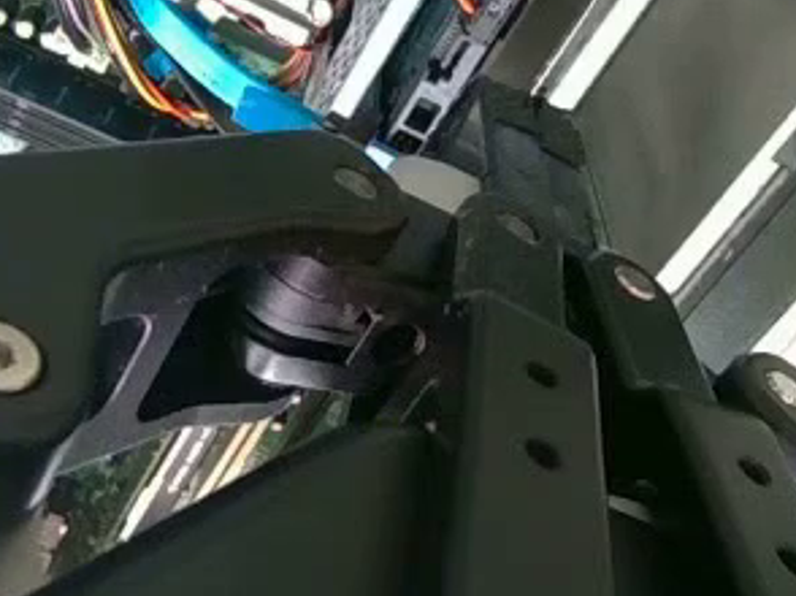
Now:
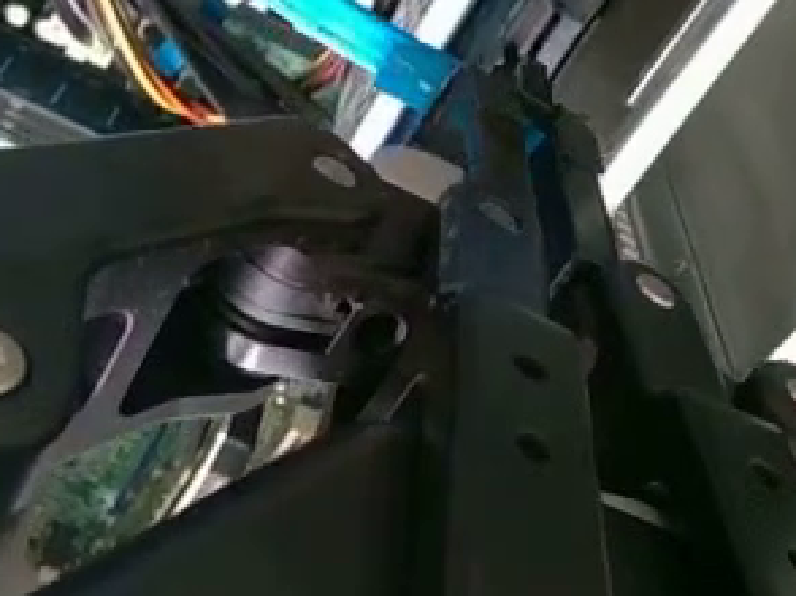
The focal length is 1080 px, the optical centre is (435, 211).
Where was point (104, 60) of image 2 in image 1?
[101, 67]
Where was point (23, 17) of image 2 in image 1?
[28, 30]
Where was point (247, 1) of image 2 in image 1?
[226, 15]
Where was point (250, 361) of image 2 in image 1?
moved
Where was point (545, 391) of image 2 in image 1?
on the gripper
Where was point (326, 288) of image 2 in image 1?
moved
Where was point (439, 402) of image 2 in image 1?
on the gripper
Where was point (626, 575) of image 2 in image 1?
on the gripper
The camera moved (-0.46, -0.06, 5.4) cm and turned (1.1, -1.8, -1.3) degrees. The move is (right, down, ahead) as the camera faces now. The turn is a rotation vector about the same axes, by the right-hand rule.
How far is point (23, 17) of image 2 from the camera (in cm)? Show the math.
Match in image 1: (28, 30)
Lens distortion: small
Without the rotation = (28, 30) rotated by (-1.1, 1.8, 1.3) degrees = (71, 44)
Parallax in x = 71 - 23 = 48 px
Pixels from centre = 71 - 435 = -364 px
Depth = (focal length * move right - pixels from centre * move ahead) / parallax = (1080 * (-0.46) - (-364) * 5.4) / 48 = (-496.8 - (-1965.6)) / 48 = 1468.8 / 48 = 30.6 cm
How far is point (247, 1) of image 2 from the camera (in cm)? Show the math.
Match in image 1: (226, 15)
Lens distortion: small
Without the rotation = (226, 15) rotated by (-1.1, 1.8, 1.3) degrees = (266, 33)
Parallax in y = 33 - 1 = 32 px
Pixels from centre = 33 - 211 = -178 px
Depth = (focal length * move down - pixels from centre * move ahead) / parallax = (1080 * (-0.06) - (-178) * 5.4) / 32 = (-64.8 - (-961.2)) / 32 = 896.4 / 32 = 28.0 cm
